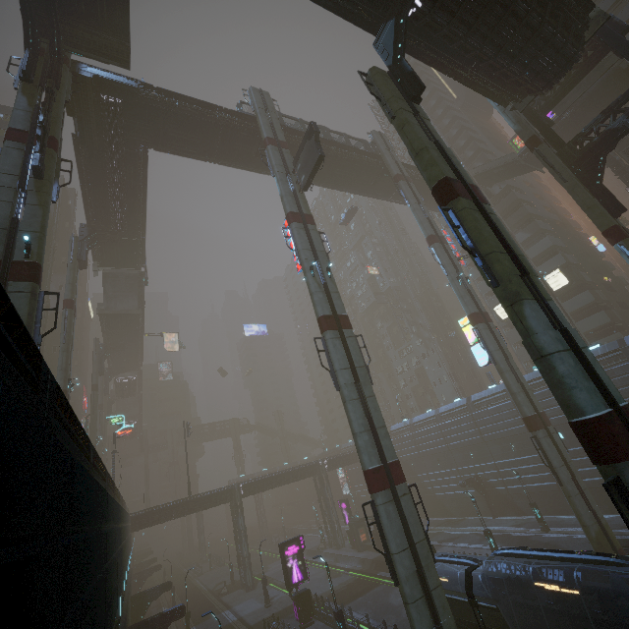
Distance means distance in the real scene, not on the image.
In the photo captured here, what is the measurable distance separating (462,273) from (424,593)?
23.5 metres

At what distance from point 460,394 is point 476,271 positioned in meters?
23.8

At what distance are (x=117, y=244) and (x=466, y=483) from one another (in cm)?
5230

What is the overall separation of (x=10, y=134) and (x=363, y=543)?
5191 centimetres

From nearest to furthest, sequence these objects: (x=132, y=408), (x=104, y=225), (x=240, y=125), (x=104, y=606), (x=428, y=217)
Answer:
(x=104, y=606) → (x=240, y=125) → (x=428, y=217) → (x=104, y=225) → (x=132, y=408)

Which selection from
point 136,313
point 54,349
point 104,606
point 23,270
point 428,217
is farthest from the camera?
point 54,349

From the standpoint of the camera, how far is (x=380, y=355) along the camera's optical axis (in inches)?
3063

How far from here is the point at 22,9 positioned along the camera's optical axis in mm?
19141

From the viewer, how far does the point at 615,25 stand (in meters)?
21.7

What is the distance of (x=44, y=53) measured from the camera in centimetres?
2100

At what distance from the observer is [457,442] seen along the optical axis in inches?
1710

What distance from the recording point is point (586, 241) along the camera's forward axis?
51.2 metres

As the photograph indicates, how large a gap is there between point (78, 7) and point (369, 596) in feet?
173

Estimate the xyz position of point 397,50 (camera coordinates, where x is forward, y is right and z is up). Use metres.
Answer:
(14.84, 3.92, 12.45)

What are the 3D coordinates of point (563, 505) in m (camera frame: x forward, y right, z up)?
(32.94, 26.09, -20.02)

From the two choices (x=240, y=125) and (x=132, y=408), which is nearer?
(x=240, y=125)

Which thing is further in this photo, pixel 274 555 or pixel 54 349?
pixel 274 555

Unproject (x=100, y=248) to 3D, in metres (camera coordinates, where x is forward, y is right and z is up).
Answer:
(38.47, -26.15, 8.11)

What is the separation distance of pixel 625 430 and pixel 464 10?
18820mm

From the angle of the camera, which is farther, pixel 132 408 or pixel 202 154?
pixel 132 408

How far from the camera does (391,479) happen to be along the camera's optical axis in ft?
52.6

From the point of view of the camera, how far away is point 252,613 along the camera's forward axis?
31688 millimetres

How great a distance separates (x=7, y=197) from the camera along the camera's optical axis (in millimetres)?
15086
